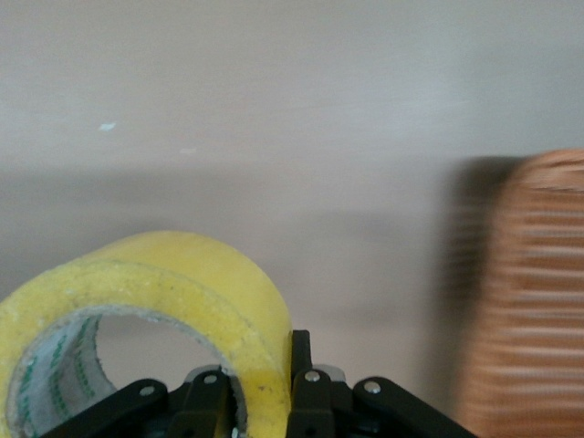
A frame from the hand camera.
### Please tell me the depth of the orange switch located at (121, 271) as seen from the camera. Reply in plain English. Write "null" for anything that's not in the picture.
null

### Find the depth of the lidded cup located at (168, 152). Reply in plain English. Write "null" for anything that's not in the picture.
null

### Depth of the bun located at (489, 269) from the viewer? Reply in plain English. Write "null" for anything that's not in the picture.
null

